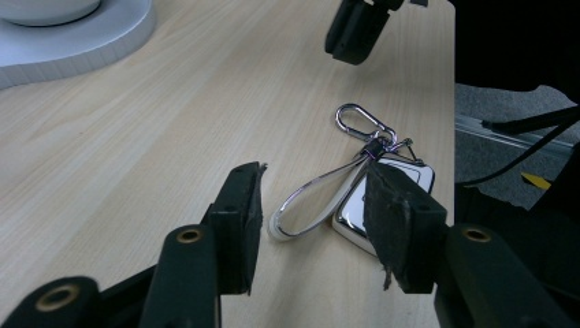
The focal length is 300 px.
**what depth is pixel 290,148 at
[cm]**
19.7 cm.

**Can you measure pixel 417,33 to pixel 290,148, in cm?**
20.6 cm.

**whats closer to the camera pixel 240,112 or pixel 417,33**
Pixel 240,112.

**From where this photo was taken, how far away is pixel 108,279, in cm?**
13.9 cm.

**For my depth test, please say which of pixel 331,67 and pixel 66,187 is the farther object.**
Pixel 331,67.

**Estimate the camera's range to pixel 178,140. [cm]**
19.3 cm.

